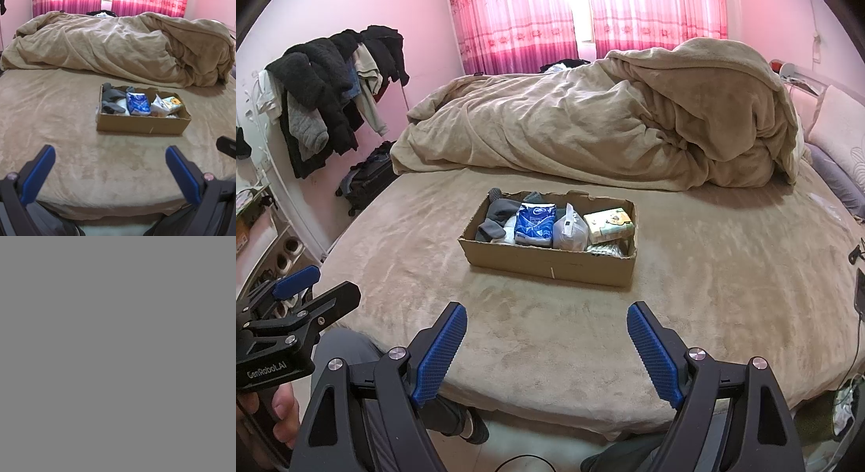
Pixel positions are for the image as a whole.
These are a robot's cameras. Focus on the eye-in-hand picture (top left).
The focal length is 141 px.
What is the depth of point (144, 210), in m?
0.288
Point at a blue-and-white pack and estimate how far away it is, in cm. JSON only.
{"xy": [137, 104], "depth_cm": 37.3}
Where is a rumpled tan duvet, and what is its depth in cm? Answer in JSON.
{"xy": [121, 48], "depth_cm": 53.8}
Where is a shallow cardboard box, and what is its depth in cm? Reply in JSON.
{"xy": [140, 124], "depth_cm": 34.9}
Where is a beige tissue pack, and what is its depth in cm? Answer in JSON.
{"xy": [173, 102], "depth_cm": 39.1}
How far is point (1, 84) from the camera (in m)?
0.483
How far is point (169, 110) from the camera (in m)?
0.362
